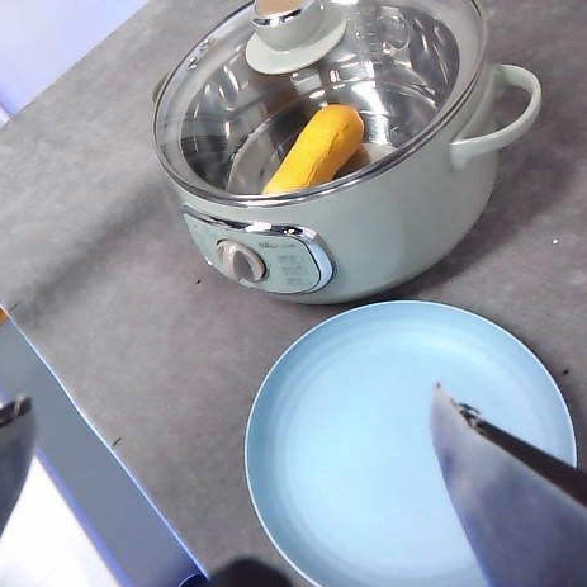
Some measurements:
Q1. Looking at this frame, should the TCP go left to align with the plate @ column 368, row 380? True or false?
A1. false

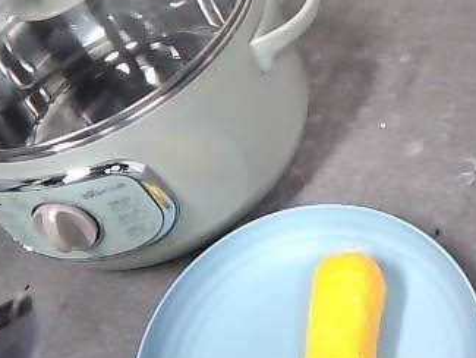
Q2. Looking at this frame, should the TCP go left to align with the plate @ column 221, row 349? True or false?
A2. true

